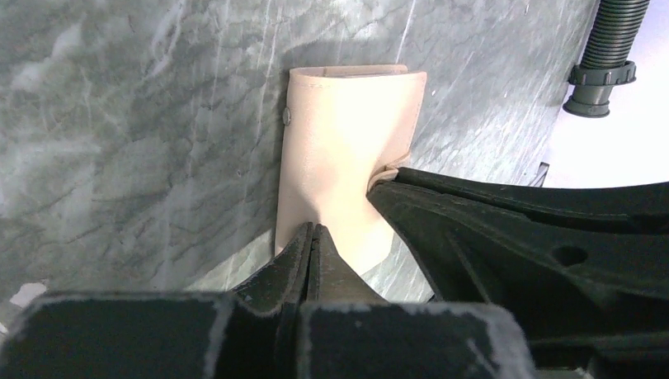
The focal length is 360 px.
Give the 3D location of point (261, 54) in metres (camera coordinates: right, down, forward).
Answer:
(-0.024, -0.044, 0.115)

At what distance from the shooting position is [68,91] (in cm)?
8.1

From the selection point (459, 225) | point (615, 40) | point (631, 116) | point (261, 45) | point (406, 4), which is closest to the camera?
point (261, 45)

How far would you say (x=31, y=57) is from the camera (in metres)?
0.074

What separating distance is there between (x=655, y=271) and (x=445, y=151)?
175 millimetres

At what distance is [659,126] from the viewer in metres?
0.483

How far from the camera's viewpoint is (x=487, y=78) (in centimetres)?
26.3

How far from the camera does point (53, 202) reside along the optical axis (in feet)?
0.288

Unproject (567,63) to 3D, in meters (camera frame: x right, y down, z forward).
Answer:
(0.286, -0.154, 0.436)

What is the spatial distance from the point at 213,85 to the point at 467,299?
0.414 ft

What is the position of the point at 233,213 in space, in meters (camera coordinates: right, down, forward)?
(-0.038, 0.009, 0.134)

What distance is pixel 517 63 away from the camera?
0.301m

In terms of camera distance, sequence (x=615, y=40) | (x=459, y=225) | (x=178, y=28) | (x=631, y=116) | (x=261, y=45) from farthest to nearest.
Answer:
(x=631, y=116) > (x=615, y=40) > (x=459, y=225) > (x=261, y=45) > (x=178, y=28)

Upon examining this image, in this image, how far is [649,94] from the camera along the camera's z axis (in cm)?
47.3

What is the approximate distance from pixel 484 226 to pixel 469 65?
146mm

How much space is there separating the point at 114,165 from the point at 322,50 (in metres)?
0.082

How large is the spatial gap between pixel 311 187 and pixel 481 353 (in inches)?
4.44

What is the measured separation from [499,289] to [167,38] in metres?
0.138

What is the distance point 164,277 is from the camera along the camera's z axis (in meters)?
0.122

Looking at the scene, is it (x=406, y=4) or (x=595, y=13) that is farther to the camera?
(x=595, y=13)

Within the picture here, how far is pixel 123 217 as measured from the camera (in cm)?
10.3

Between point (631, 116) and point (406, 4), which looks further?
point (631, 116)

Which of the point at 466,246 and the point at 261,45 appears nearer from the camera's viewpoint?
the point at 261,45
